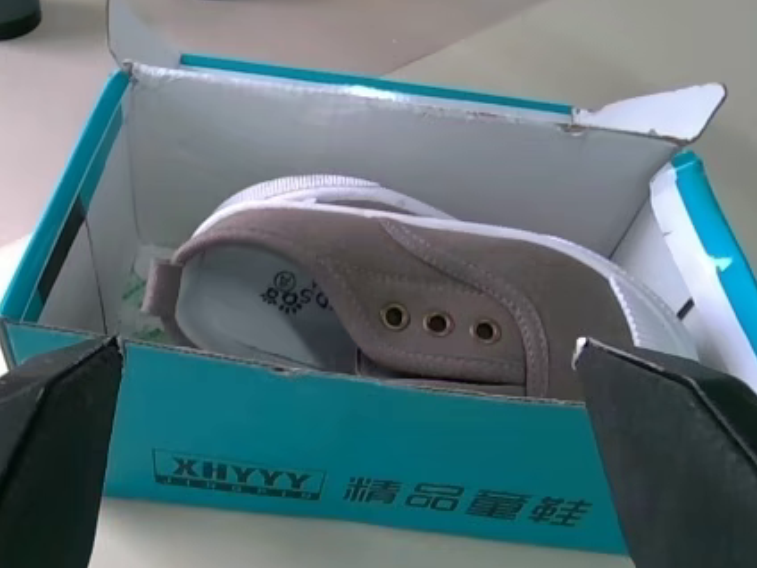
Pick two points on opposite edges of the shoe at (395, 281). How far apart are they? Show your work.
True size ≈ 14.1 cm
Opposite edges: (175, 253), (676, 318)
Size in pixels = √((676 − 175)² + (318 − 253)²) = 505 px
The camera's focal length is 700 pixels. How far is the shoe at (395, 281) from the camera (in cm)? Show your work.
Distance from the camera = focal length × true size ÷ size in pixels = 700 × 14.1 ÷ 505 = 19.5 cm
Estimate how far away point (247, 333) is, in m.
0.203
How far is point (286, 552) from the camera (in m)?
0.211
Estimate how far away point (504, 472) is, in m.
0.192
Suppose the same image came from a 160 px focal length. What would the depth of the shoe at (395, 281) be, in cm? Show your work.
Distance from the camera = focal length × true size ÷ size in pixels = 160 × 14.1 ÷ 505 = 4.5 cm
